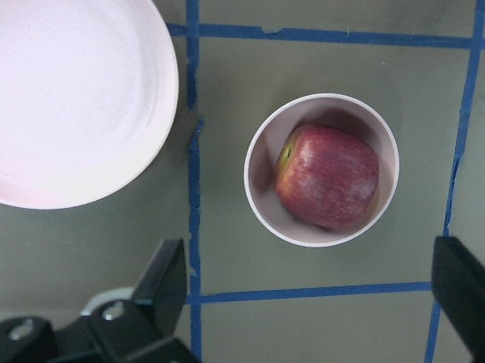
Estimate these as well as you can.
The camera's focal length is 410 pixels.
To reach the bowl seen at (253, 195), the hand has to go left.
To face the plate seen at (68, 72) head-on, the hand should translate 174 mm left and 64 mm up.
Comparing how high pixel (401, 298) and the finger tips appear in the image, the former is lower.
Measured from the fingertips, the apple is 137 mm away.
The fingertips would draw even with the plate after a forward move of 166 mm.
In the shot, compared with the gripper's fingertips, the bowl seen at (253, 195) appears higher.
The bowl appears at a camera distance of 310 mm.
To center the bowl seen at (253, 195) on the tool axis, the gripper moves 33 mm left and 26 mm down.
